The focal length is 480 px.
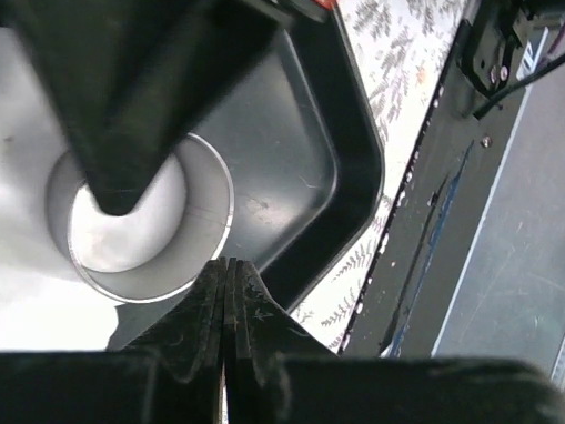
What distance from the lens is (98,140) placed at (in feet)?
0.408

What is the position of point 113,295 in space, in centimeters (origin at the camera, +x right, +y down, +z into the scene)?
(-6.9, 3.4, 18.9)

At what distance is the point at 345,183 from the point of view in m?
0.299

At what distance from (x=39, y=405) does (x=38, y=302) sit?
17.8 centimetres

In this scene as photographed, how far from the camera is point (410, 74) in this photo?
0.330 metres

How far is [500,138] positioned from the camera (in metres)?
0.430

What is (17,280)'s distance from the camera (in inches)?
7.01

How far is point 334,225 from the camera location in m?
0.290

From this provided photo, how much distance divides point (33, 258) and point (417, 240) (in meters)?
0.281

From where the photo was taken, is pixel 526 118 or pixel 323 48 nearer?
pixel 323 48

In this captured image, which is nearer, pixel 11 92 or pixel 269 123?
pixel 11 92

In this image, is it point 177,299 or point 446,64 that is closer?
point 177,299

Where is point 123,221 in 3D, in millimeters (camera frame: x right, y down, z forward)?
(-70, 4, 204)

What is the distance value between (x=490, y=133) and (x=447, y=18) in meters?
0.114

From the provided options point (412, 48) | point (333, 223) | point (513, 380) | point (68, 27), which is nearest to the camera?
point (513, 380)

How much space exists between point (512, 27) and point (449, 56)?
0.062 meters

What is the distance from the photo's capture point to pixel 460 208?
40.7 cm

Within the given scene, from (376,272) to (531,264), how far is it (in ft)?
0.894

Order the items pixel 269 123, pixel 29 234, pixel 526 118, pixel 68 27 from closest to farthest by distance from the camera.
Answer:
pixel 68 27
pixel 29 234
pixel 269 123
pixel 526 118

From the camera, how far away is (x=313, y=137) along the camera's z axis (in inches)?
11.02

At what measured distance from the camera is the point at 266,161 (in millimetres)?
260

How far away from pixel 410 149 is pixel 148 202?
0.207m

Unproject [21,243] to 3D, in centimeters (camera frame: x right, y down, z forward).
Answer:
(-10.1, 1.2, 17.5)
